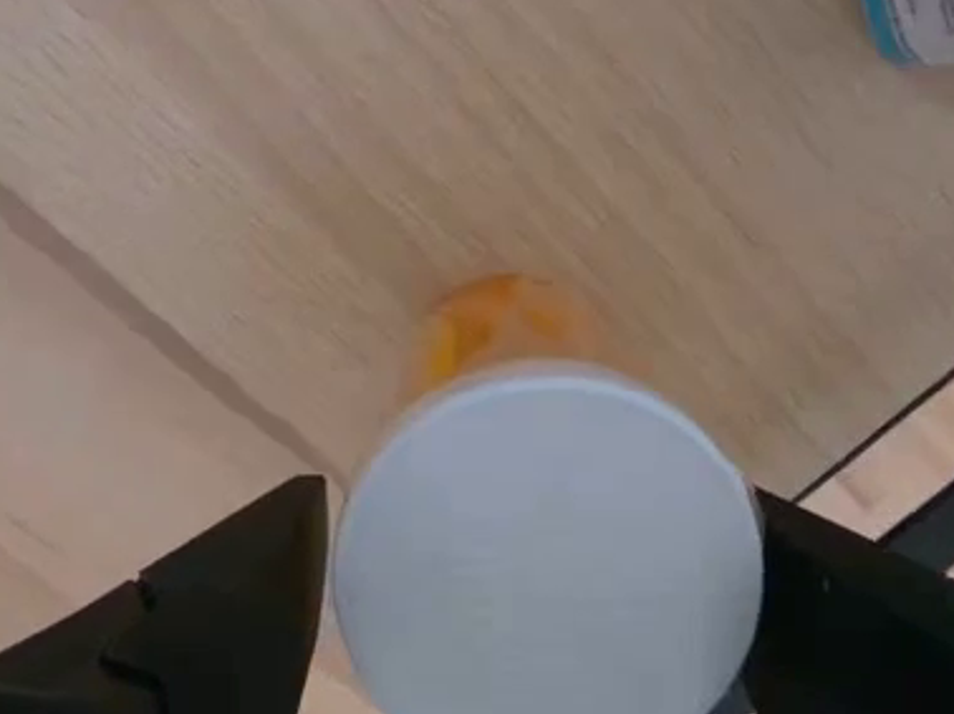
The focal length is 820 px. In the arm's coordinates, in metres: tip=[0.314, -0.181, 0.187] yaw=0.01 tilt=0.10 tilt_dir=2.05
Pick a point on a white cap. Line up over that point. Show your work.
White cap: pixel (551, 566)
Going straight down, the gripper lands at: (522, 504)
Offset right in the picture ~ 0.001 m
Offset up in the picture ~ 0.008 m (measured in the arm's xy plane; from this camera angle, the point appears below the landing spot)
Picture right, in the arm's axes = (cos(yaw), sin(yaw)) = (cos(0.01), sin(0.01)) = (1.000, 0.010)
Picture up, in the arm's axes = (-sin(yaw), cos(yaw)) = (-0.010, 1.000)
Move = offset right * picture right + offset up * picture up = 0.001 * (1.000, 0.010) + 0.008 * (-0.010, 1.000) = (0.001, 0.008) m
Target = tip + move = (0.314, -0.181) + (0.001, 0.008) = (0.315, -0.173) m
Length of the move = sqrt(0.001**2 + 0.008**2) = 0.008 m
Lined up already (within 0.02 m)? 0.008 < 0.02, so yes
